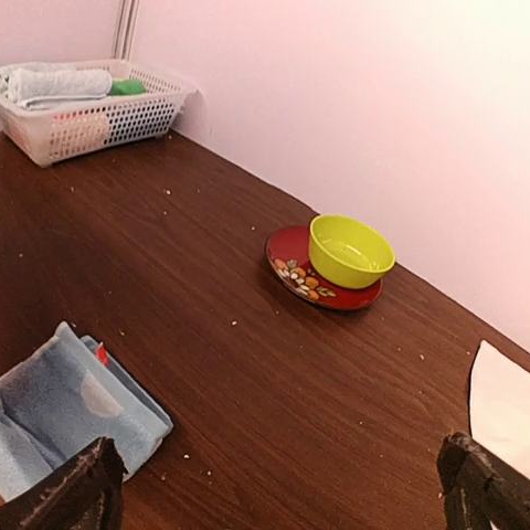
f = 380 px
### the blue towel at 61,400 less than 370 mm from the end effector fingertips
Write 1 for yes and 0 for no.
1

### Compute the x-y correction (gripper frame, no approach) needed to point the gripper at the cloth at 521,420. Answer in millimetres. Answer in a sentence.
The sideways and vertical offset from the gripper's axis to the cloth at 521,420 is 294 mm right and 230 mm down.

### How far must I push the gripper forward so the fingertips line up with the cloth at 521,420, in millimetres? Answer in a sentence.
The fingertips would draw level with the cloth at 521,420 after a forward move of 189 mm.

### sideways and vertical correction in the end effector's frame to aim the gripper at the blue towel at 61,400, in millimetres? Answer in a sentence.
The in-plane displacement from the gripper axis to the blue towel at 61,400 amounts to 165 mm left and 105 mm down.

